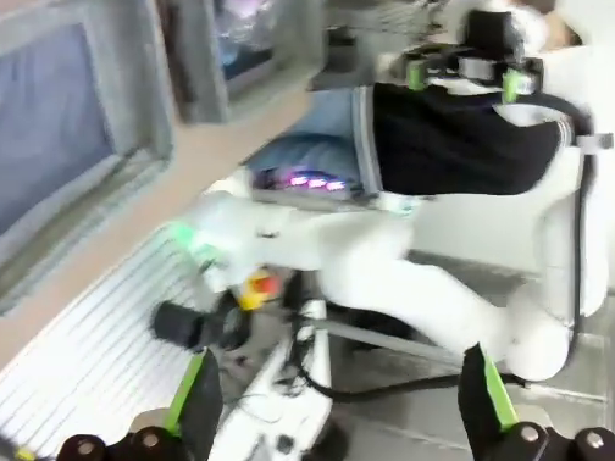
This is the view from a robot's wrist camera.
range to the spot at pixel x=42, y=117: 37.5 centimetres
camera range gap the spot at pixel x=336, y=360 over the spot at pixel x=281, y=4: 264.0 centimetres
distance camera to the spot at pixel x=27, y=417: 54.1 centimetres
